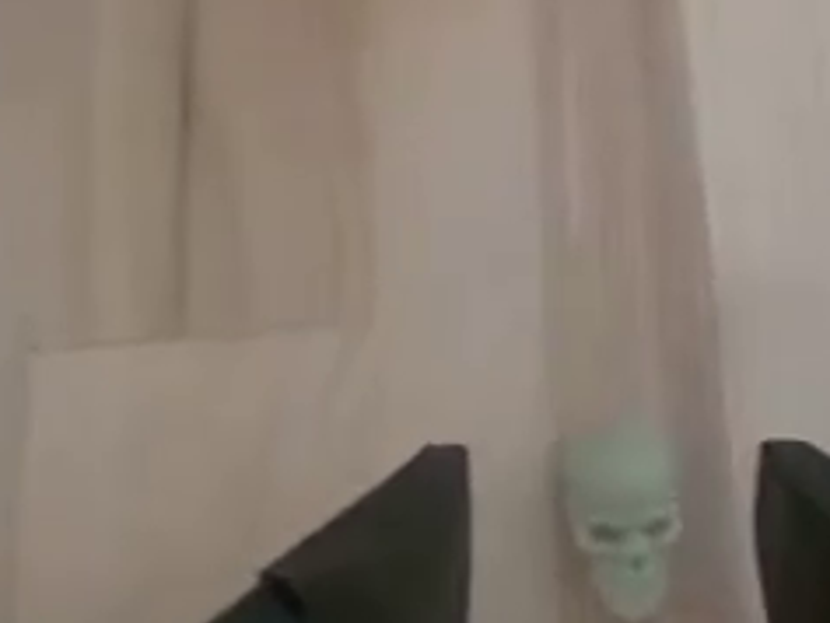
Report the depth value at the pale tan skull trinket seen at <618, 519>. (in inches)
5.9 in
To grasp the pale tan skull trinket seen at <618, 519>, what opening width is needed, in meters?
0.015 m
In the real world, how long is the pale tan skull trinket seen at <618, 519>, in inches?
1.0 in
